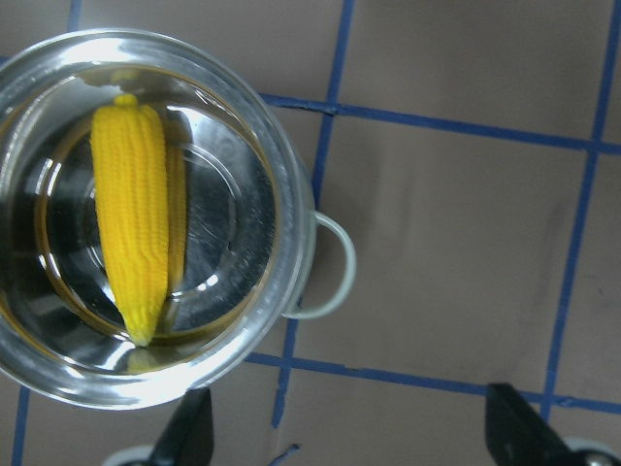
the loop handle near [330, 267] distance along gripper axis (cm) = 25.2
